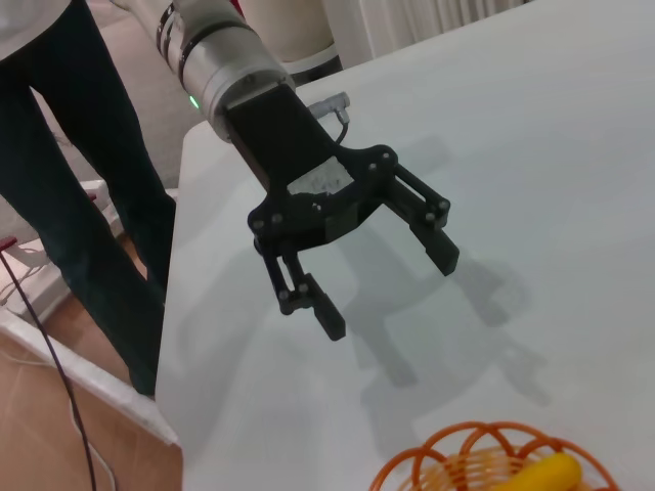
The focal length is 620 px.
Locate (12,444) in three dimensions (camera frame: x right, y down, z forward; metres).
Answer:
(-0.773, 0.477, 1.506)

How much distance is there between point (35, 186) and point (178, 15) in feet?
2.477

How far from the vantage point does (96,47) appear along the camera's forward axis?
1.053 meters

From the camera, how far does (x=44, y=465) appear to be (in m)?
1.424

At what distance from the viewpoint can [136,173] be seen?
1208mm

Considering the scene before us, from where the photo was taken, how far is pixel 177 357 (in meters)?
0.433

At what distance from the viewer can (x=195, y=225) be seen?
550 mm

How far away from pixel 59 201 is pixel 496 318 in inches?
36.81

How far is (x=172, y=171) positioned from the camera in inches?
86.68

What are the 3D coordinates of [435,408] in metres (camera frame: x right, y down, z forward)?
(0.055, 0.089, 0.340)

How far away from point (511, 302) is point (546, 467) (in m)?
0.132

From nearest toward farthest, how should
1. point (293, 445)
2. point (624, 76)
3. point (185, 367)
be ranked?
1. point (293, 445)
2. point (185, 367)
3. point (624, 76)

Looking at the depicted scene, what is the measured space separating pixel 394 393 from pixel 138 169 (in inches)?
38.41

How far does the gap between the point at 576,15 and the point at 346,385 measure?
457mm

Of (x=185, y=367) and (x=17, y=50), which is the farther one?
(x=17, y=50)

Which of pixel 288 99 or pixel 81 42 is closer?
pixel 288 99

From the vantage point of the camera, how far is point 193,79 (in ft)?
1.343

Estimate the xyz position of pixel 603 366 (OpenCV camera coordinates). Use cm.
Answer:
(14.1, 6.3, 32.8)

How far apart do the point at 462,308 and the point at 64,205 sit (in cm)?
91.6

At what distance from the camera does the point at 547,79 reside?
54.7 centimetres

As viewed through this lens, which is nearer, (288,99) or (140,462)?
(288,99)

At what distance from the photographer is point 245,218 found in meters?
0.535

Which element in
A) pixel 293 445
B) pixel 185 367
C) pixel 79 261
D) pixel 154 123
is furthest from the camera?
pixel 154 123
